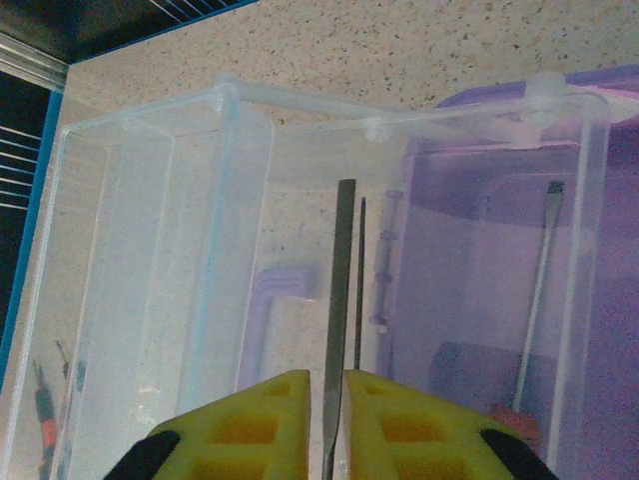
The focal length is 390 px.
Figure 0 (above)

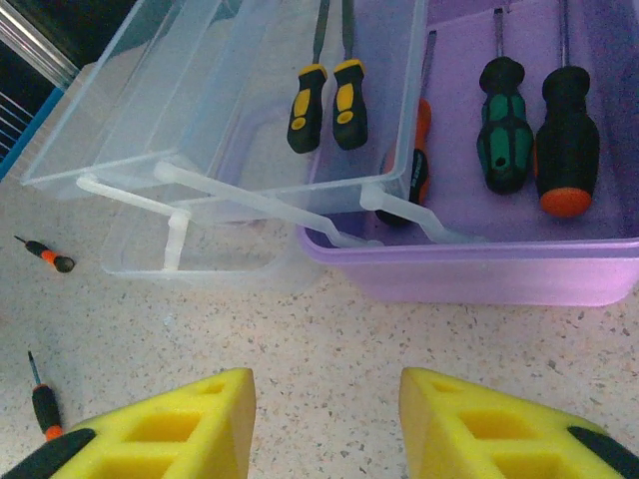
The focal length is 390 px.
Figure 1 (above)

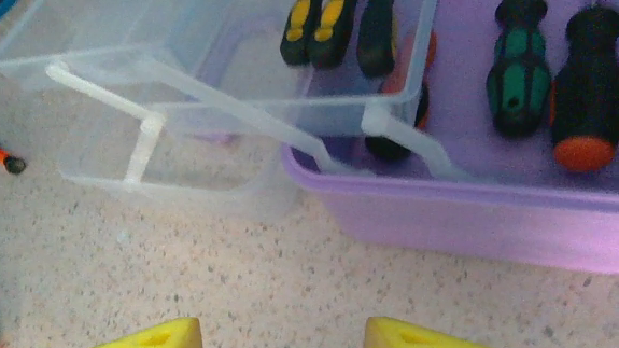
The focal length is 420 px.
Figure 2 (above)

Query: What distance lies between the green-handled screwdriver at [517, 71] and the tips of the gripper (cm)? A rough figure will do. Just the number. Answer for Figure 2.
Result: 19
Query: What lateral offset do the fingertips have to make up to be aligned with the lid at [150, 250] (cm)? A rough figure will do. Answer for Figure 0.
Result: left 7
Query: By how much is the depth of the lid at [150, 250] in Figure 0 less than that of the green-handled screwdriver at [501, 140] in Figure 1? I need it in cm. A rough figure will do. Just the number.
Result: 6
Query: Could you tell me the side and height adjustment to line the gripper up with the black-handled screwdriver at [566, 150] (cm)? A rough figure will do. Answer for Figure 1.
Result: right 12 and up 3
